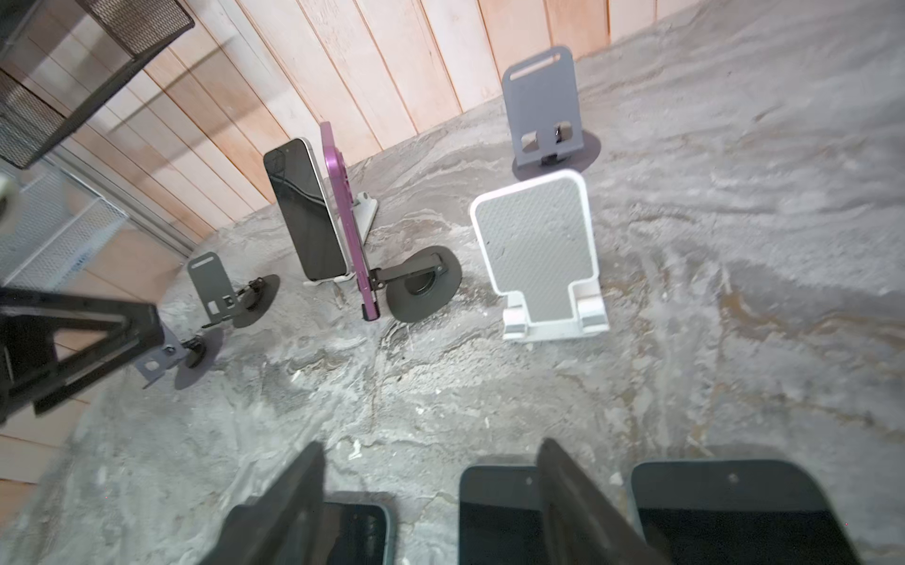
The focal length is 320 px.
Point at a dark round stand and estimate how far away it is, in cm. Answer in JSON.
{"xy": [419, 295], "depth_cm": 31.0}
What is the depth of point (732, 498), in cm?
13.9
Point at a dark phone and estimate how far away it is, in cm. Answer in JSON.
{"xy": [501, 519], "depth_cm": 17.4}
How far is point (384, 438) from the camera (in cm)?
24.4
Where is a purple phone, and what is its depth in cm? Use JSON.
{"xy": [331, 154], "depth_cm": 19.7}
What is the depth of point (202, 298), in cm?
41.0
